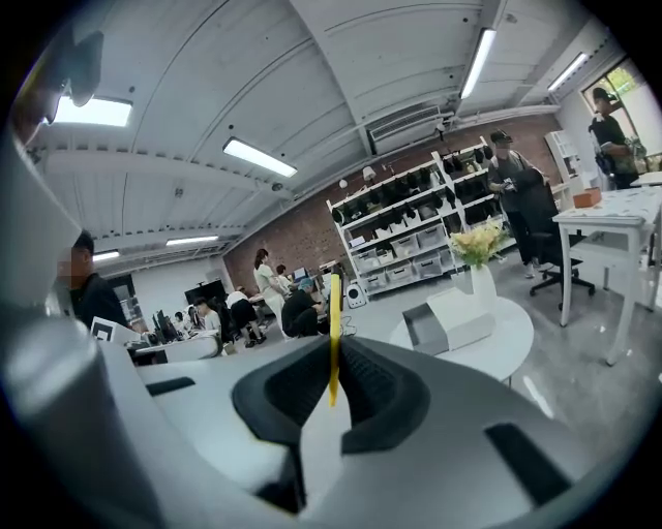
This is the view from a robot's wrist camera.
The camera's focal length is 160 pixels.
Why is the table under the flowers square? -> The table holding the flowers is actually round.
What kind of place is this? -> An open office or workshop.
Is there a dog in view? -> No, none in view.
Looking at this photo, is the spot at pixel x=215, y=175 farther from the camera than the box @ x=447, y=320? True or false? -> True
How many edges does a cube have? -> Twelve edges.
